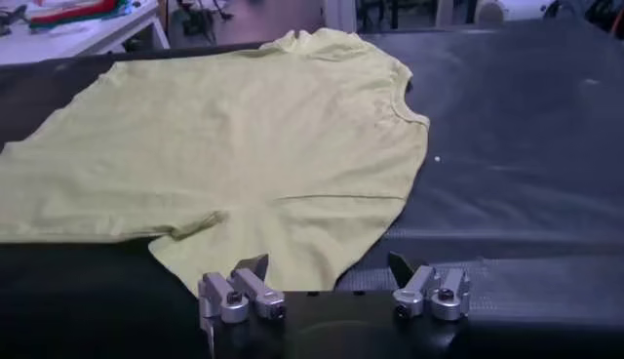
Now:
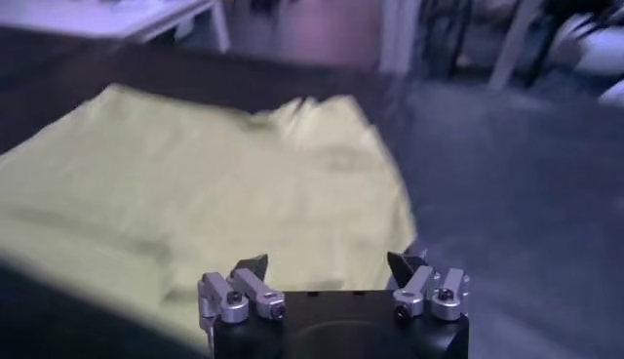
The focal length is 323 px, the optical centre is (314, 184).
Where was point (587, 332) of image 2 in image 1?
out of view
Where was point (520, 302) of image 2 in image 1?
[552, 207]
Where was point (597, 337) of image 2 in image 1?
out of view
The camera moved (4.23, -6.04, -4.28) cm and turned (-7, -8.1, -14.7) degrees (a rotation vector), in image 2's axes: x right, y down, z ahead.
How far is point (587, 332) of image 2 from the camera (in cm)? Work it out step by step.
Match in image 1: out of view, so can't triangulate
Depth ~ 25.7 cm
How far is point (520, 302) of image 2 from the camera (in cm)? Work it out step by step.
Match in image 1: (552, 207)
Lens distortion: small
With the camera's turn undone = (552, 207) rotated by (7, 8.1, 14.7) degrees = (616, 241)
Parallax in x = 616 - 520 = 96 px
Pixels from centre = 616 - 314 = 302 px
Depth = (focal length * move right - pixels from centre * move ahead) / parallax = (323 * 4.23 - 302 * (-4.28)) / 96 = (1366.29 - (-1292.56)) / 96 = 2658.85 / 96 = 27.7 cm
